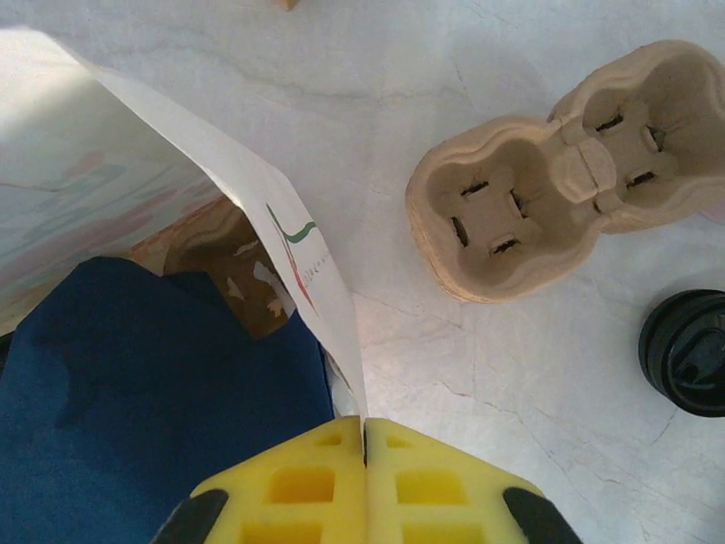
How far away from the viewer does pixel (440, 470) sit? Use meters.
0.070 meters.
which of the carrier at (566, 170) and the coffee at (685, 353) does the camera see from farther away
The coffee.
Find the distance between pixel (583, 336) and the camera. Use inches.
14.0 inches.
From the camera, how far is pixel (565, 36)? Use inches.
14.1 inches.
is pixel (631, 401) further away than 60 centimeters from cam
No.
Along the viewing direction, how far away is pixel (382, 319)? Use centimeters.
35.2 centimeters.
